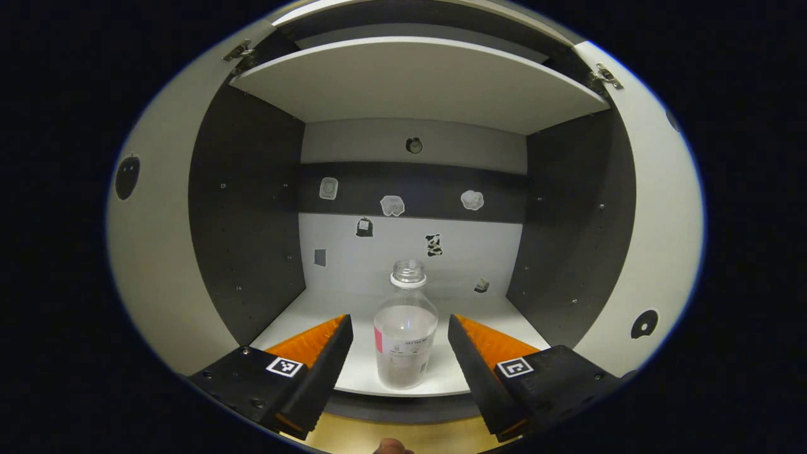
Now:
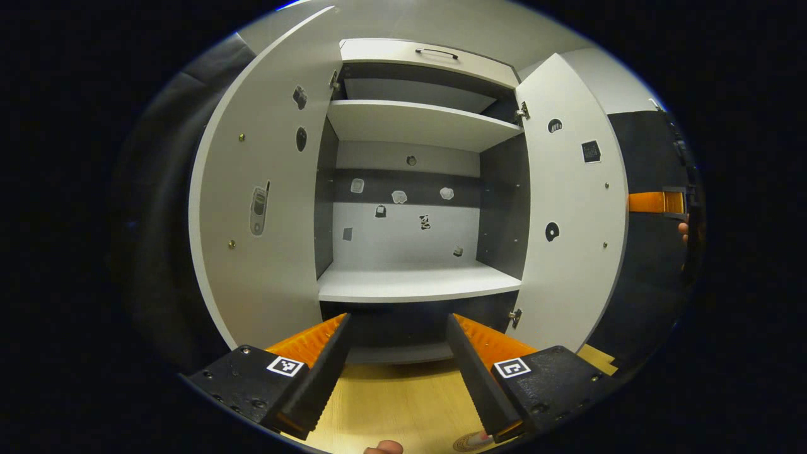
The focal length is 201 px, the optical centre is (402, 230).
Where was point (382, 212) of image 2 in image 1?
[366, 228]
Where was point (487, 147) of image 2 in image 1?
[541, 127]
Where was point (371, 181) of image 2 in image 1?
[350, 181]
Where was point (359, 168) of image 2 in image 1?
[333, 162]
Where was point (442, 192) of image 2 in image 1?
[465, 198]
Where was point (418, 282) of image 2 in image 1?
hidden
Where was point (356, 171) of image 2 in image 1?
[329, 167]
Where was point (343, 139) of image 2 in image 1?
[307, 119]
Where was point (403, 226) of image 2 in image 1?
[399, 249]
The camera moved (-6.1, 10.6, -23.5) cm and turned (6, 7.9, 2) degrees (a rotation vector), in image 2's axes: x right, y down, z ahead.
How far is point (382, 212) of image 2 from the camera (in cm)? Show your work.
In image 1: (366, 228)
Lens distortion: small
With the camera's turn undone = (366, 228) rotated by (-6, -7.9, -2) degrees = (337, 251)
Disparity in x = 337 - 382 = -45 px
Pixels from centre = 337 - 402 = -65 px
Depth = (focal length · move right - pixels from centre · move ahead) / disparity = (201 · (-6.1) - (-65) · (-23.5)) / (-45) = (-1226.1 - 1527.5) / (-45) = -2753.6 / (-45) = 61.2 cm
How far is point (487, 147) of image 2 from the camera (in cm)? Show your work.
In image 1: (541, 127)
Lens distortion: too large to triangulate
Depth ≈ 55.8 cm
